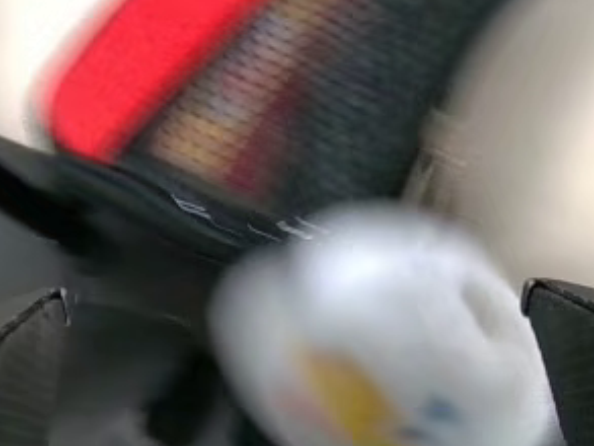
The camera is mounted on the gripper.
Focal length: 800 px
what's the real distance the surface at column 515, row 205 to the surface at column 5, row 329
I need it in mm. 133 mm
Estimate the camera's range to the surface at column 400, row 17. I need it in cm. 20.0 cm
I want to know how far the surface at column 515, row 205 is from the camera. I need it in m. 0.187 m
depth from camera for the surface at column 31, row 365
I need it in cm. 8.8 cm
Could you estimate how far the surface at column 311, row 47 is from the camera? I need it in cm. 20.3 cm
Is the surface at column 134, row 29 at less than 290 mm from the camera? yes
